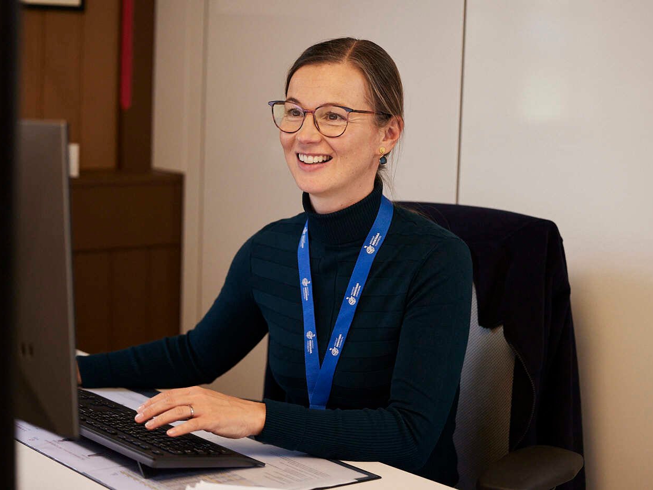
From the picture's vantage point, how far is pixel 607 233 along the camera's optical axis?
204 centimetres

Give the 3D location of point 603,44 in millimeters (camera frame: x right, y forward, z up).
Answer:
(657, 2038, 476)

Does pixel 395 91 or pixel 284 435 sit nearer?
pixel 284 435

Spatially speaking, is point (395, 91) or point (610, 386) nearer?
point (395, 91)

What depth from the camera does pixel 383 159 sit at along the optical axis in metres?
1.61

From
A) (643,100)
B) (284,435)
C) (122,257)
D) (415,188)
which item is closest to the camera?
(284,435)

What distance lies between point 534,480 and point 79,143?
2479 millimetres

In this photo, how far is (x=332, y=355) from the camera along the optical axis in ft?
4.83

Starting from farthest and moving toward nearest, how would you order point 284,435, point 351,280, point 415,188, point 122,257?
1. point 122,257
2. point 415,188
3. point 351,280
4. point 284,435

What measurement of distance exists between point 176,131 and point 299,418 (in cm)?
219

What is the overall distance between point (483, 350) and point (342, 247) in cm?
35

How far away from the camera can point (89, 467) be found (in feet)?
3.79

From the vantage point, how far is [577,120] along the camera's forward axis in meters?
2.09

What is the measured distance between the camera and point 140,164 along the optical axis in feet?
11.1

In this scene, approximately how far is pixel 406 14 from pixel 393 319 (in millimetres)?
1310

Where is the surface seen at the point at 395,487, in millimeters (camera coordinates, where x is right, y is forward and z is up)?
(92, 1159, -326)

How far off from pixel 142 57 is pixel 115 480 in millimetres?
2490

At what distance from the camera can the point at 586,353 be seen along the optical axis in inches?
82.1

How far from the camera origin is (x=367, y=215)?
1.54 m

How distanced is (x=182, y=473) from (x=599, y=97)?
140cm

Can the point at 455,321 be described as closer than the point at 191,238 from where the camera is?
Yes

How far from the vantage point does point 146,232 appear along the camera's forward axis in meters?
3.22

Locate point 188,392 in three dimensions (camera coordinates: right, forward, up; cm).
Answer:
(-19, 122, -21)
